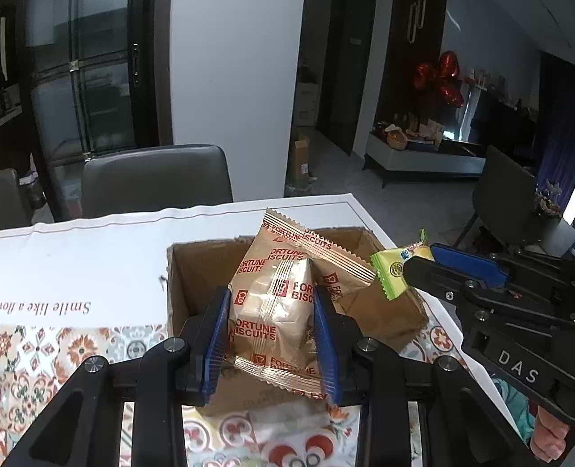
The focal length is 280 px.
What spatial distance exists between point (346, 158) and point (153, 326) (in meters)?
2.718

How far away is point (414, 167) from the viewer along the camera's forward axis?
226.4 cm

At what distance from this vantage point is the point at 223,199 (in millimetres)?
629

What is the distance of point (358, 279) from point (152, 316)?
349mm

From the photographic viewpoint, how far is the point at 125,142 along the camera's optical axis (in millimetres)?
1181

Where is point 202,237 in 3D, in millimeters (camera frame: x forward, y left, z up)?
(511, 163, -9)

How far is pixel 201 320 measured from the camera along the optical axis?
0.098 meters

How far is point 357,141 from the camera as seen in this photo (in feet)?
8.744

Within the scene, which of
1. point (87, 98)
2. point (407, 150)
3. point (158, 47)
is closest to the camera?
point (158, 47)

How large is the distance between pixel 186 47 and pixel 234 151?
1.902 ft

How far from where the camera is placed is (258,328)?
0.104 meters

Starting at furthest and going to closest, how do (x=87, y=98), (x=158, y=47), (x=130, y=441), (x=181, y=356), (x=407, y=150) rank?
1. (x=407, y=150)
2. (x=87, y=98)
3. (x=158, y=47)
4. (x=130, y=441)
5. (x=181, y=356)

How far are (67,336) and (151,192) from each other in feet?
1.239

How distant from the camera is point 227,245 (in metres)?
0.284

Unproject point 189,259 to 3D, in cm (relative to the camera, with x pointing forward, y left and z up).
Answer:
(28.0, 10.4, -2.8)

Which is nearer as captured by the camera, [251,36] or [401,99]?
[251,36]

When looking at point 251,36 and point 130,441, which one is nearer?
point 130,441

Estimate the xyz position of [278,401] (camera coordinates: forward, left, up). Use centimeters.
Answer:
(27.0, 0.7, -19.1)

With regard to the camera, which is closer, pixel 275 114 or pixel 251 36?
pixel 251 36

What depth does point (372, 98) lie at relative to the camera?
2.270 m

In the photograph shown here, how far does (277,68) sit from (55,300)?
4.044 feet

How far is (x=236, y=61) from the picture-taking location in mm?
1035

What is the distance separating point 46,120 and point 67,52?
0.381 meters
